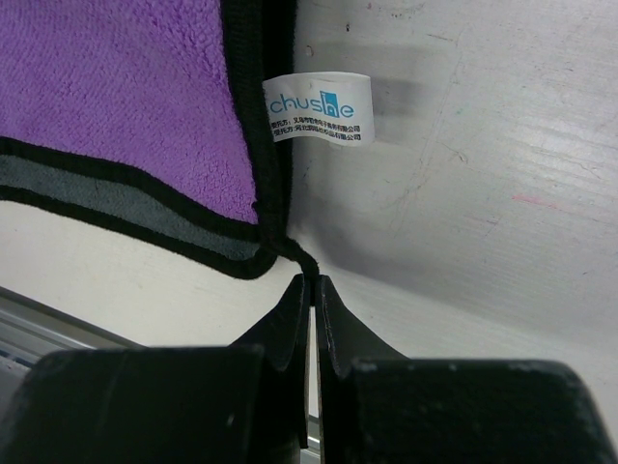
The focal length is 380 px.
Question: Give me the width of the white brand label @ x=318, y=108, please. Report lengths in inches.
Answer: approx. 0.8 inches

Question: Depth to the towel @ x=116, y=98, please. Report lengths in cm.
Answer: approx. 14.4 centimeters

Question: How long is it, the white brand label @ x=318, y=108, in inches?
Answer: approx. 1.4 inches

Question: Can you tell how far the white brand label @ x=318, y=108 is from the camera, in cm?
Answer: approx. 11.7 centimeters

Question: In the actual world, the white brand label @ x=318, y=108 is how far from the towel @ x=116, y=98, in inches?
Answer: approx. 3.2 inches

